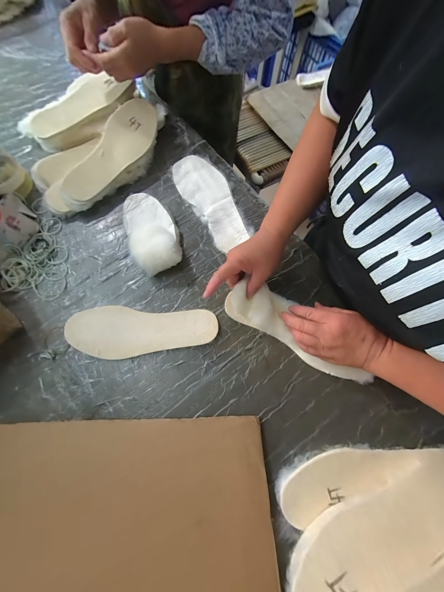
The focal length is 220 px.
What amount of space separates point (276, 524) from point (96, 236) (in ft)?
1.843

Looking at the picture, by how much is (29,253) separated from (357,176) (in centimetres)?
54.1

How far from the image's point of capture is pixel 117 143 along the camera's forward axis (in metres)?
0.456

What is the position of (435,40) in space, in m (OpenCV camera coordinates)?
(0.144, -0.172, 0.148)

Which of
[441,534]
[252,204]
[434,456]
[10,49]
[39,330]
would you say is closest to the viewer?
[441,534]

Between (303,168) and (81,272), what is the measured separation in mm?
428

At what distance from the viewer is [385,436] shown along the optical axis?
33.6 centimetres

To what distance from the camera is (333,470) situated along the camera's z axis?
0.309m

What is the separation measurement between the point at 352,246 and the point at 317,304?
0.158m

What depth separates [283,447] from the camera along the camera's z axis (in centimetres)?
33.2

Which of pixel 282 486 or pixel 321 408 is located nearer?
pixel 282 486

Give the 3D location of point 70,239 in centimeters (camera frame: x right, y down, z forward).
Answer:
(-30.4, -11.3, 44.1)

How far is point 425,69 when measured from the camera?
0.155 meters

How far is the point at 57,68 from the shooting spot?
1.956 feet

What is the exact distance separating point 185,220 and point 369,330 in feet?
1.266

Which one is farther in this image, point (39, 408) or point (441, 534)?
point (39, 408)

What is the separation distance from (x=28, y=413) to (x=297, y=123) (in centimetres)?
113.0

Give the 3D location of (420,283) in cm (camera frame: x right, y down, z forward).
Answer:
(16.5, -1.1, 18.3)

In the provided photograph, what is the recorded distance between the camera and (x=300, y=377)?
0.367 meters

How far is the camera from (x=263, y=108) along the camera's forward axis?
83.2 centimetres

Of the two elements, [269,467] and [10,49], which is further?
[10,49]

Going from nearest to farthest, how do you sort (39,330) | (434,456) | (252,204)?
(434,456) < (39,330) < (252,204)

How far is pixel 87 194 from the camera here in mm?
449
